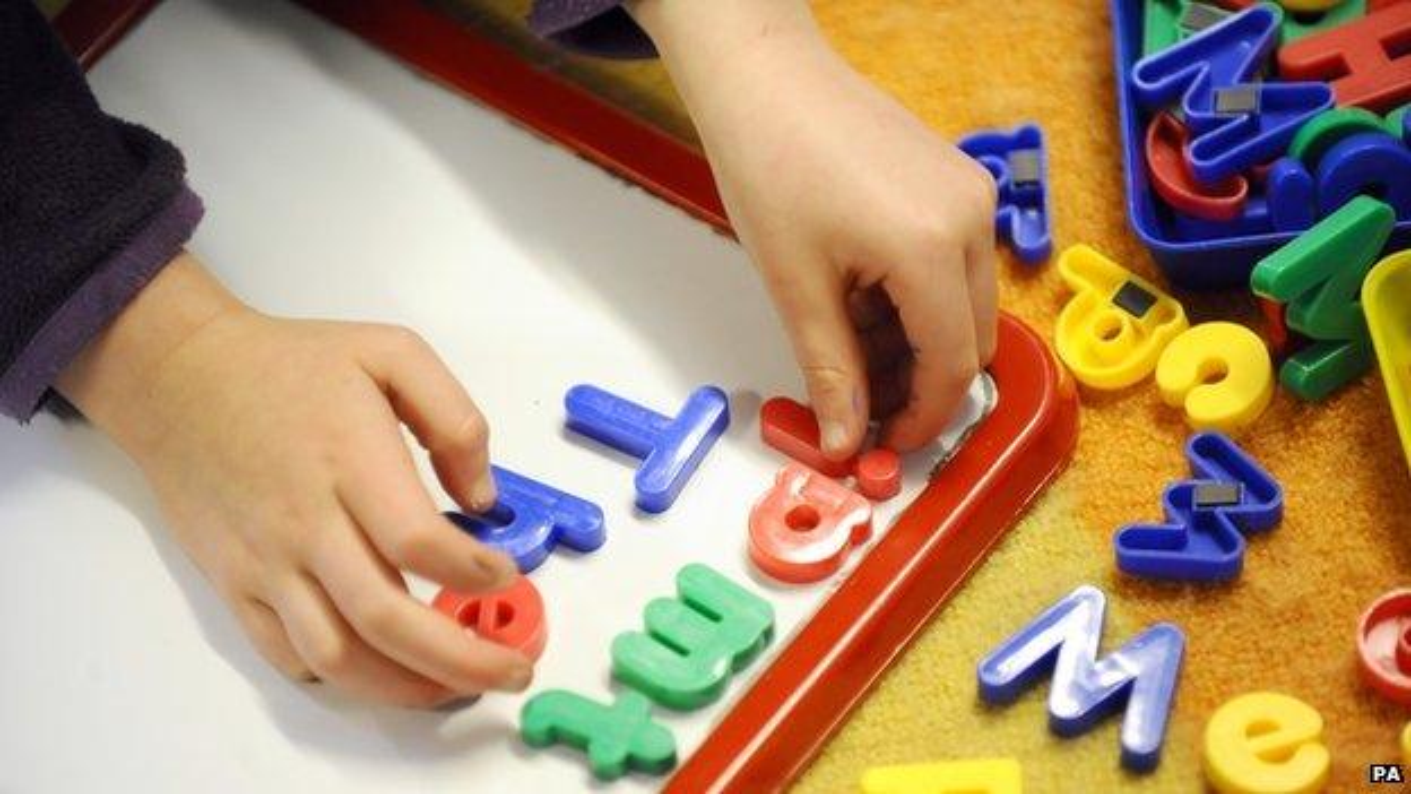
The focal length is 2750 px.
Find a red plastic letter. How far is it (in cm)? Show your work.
Location: (806, 525)
Edge pixels: (751, 555), (864, 498)
Span in the image = sqrt((864 - 751)^2 + (555 - 498)^2) = 127 px
Actual span ≈ 2.5 cm
Distance = focal length * actual span / span in the image = 2750 * 2.5 / 127 = 54.1 cm
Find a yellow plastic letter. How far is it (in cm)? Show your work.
Location: (1111, 322)
Edge pixels: (1077, 245), (1138, 381)
Span in the image = sqrt((1138 - 1077)^2 + (381 - 245)^2) = 149 px
Actual span ≈ 3.1 cm
Distance = focal length * actual span / span in the image = 2750 * 3.1 / 149 = 57.2 cm
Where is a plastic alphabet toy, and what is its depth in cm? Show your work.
Location: (1326, 295)
Edge pixels: (1308, 399), (1348, 202)
Span in the image = sqrt((1348 - 1308)^2 + (399 - 202)^2) = 201 px
Actual span ≈ 4.0 cm
Distance = focal length * actual span / span in the image = 2750 * 4.0 / 201 = 54.7 cm
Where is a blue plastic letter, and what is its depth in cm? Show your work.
Location: (1091, 675)
Edge pixels: (1002, 643), (1170, 702)
Span in the image = sqrt((1170 - 1002)^2 + (702 - 643)^2) = 178 px
Actual span ≈ 3.4 cm
Distance = focal length * actual span / span in the image = 2750 * 3.4 / 178 = 52.5 cm
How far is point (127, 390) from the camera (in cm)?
56.1
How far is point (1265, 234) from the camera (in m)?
0.576
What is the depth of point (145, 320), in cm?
56.4
